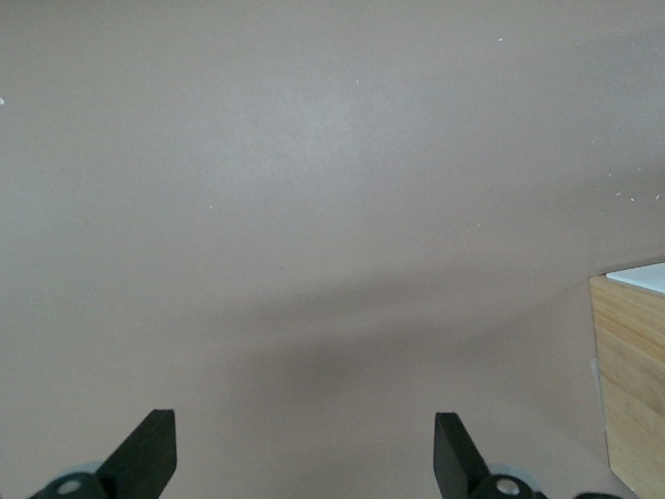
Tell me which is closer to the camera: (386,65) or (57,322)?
(386,65)

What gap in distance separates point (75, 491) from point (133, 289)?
0.463m

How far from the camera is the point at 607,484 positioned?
559 millimetres

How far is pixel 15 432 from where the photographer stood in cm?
55.3

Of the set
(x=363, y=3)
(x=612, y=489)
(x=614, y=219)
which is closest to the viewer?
(x=363, y=3)

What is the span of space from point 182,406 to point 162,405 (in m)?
0.024

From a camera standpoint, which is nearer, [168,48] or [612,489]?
[168,48]

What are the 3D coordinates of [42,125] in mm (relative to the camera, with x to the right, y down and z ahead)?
(-332, -142, 503)

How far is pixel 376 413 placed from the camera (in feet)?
1.799

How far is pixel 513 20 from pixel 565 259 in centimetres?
28.1

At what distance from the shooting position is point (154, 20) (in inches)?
19.25

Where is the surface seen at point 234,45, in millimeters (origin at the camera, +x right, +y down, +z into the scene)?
(-110, -228, 492)

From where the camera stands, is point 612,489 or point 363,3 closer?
point 363,3

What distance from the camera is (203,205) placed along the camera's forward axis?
20.29 inches

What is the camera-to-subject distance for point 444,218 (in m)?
0.517

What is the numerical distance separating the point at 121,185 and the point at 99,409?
0.284 m

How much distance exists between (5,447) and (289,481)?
1.197 ft

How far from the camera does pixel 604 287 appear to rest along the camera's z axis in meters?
0.511

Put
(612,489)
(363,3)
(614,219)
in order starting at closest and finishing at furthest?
(363,3) < (614,219) < (612,489)

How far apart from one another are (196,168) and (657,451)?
0.600 meters

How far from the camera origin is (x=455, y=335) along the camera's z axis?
536 millimetres

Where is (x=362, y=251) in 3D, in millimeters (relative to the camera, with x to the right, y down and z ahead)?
(36, 2, 522)

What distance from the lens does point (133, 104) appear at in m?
0.500
